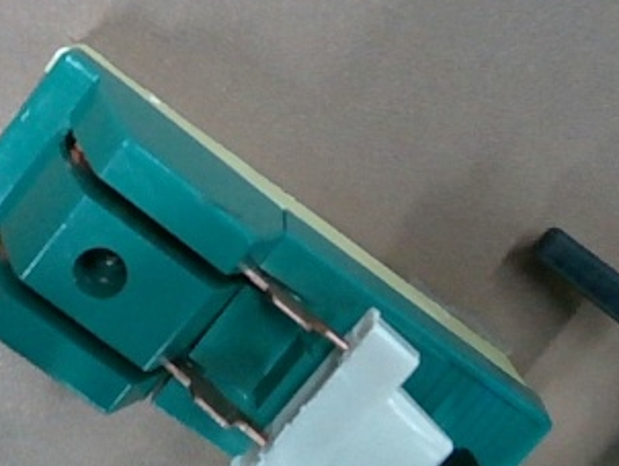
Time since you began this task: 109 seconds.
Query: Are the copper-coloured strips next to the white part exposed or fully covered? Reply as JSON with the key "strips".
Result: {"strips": "exposed"}
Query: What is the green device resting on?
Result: A plain brownish surface.
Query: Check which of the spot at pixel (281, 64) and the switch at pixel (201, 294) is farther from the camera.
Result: The farther one is the spot at pixel (281, 64).
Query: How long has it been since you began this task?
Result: It has been 109 seconds since I began this task.
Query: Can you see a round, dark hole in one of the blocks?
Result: Yes, there is one.
